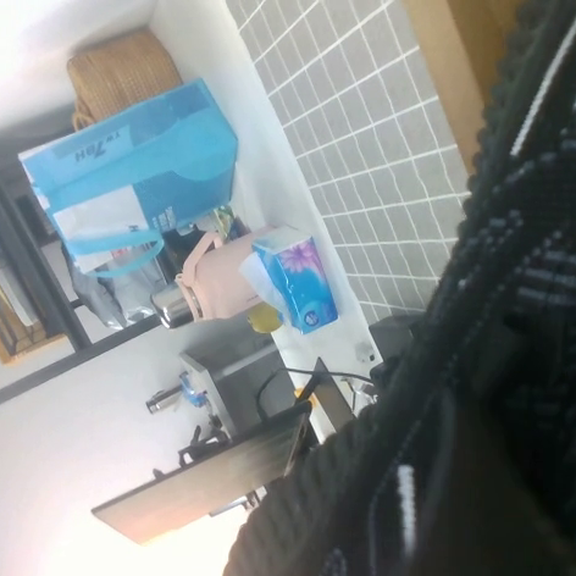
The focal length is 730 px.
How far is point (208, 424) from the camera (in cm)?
341.7
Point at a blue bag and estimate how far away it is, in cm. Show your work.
Location: (128, 158)
Edges: (48, 218), (230, 127)
Span in the image = sqrt((230 - 48)**2 + (218 - 127)**2) = 203 px
True span ~ 29.9 cm
Distance from the camera = focal length * true span / span in the image = 730 * 29.9 / 203 = 107.5 cm
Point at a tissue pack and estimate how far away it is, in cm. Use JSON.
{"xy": [293, 276], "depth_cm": 103.0}
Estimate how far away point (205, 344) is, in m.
3.51
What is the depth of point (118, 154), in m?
1.10
